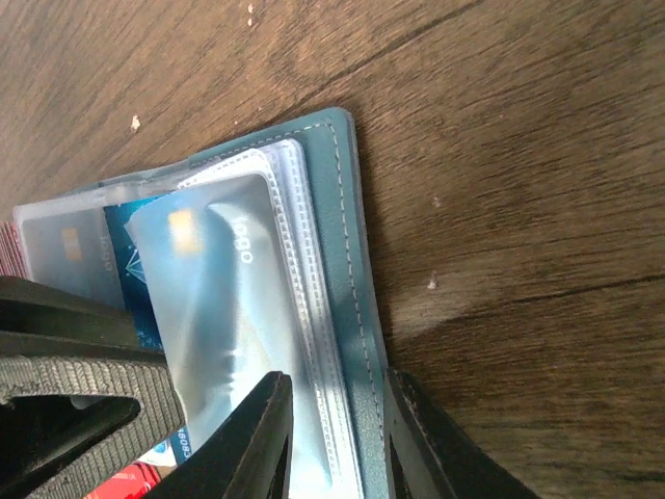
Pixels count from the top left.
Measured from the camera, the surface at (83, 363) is 3.8 inches away.
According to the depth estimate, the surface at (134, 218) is 4.6 inches from the camera.
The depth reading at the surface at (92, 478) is 4.0 inches.
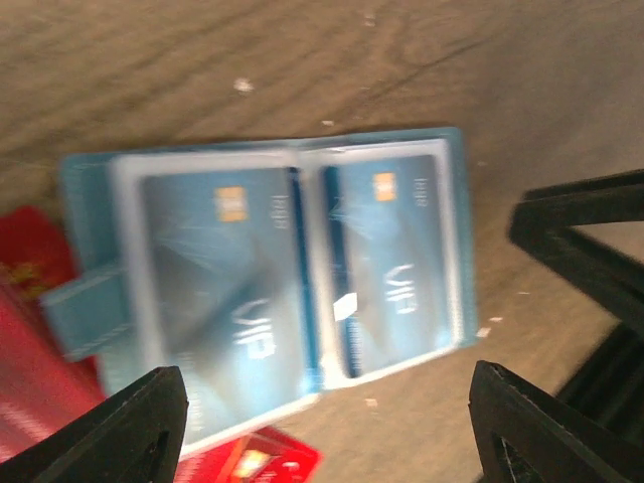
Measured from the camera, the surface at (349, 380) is 6.2 inches away.
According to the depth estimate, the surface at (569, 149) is 8.6 inches from the camera.
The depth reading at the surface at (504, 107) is 7.7 inches.
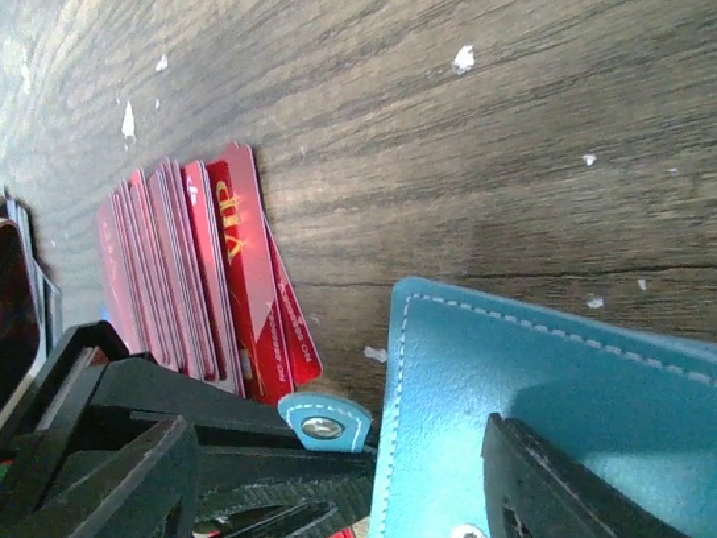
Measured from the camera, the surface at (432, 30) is 4.6 inches away.
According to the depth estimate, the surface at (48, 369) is 5.9 inches from the camera.
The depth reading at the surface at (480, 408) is 4.0 inches.
